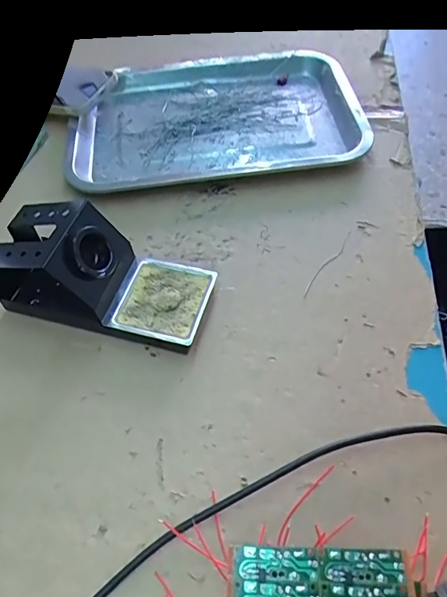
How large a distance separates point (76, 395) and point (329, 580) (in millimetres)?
205

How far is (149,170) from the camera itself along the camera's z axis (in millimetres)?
475

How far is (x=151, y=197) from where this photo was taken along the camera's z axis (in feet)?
1.488

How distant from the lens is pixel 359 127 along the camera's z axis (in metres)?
0.462

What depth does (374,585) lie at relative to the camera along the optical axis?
0.782ft

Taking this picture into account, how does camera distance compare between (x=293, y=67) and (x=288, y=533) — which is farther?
(x=293, y=67)

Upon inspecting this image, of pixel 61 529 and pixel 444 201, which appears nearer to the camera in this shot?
pixel 61 529

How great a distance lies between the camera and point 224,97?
0.525 meters

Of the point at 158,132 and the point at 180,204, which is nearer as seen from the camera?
the point at 180,204

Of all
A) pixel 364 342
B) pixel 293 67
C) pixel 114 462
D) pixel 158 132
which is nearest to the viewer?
pixel 114 462

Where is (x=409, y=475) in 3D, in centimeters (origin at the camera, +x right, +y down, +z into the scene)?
(11.8, 11.2, 29.3)

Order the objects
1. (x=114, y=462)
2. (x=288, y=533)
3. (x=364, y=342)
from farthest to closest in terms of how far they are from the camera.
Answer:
1. (x=364, y=342)
2. (x=114, y=462)
3. (x=288, y=533)

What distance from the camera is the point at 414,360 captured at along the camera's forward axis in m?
0.340

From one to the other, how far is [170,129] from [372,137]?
21.0 centimetres

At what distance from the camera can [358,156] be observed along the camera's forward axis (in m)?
0.441

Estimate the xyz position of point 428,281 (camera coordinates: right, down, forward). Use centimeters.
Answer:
(16.6, -1.4, 37.3)

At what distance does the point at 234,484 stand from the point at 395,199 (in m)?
0.295

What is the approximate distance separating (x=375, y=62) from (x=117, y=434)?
1.653 ft

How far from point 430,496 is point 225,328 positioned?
178 millimetres

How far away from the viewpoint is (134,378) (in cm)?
34.3

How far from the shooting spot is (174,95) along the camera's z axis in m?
0.543

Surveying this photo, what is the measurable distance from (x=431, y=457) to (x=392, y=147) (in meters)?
0.304

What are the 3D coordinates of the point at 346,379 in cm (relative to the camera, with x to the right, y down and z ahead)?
(8.9, 5.8, 33.1)
